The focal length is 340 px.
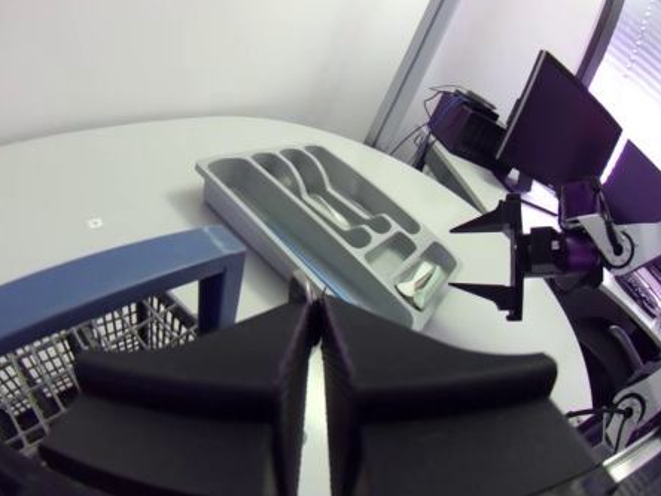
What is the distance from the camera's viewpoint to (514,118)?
0.98 metres

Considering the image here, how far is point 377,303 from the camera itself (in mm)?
419

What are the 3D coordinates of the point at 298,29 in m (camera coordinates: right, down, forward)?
(-0.075, -0.539, 0.706)

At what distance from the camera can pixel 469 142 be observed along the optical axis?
1.21 m

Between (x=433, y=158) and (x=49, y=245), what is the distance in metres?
1.33

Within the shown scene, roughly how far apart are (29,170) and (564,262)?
0.74 meters

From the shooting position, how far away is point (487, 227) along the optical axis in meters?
0.41

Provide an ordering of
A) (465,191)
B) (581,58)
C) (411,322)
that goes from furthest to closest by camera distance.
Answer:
(581,58), (465,191), (411,322)

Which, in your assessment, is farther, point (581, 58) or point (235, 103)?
point (581, 58)

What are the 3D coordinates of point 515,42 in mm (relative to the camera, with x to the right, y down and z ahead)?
(1060, -1107, 1416)

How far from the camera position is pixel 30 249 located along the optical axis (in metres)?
0.27

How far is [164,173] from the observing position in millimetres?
472

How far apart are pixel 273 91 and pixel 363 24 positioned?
0.37m

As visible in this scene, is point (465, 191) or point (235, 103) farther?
point (465, 191)

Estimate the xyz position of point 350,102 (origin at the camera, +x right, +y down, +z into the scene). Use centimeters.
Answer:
(7.3, -50.1, 108.6)

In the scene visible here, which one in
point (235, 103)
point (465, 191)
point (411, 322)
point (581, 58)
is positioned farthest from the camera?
point (581, 58)

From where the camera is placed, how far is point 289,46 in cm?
73.0

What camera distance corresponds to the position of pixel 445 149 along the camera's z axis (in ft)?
4.12

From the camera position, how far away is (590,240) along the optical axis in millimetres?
334

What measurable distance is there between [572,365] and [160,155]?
84.3 centimetres

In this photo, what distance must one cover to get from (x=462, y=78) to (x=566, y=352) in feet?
5.12

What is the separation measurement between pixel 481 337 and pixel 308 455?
328 mm
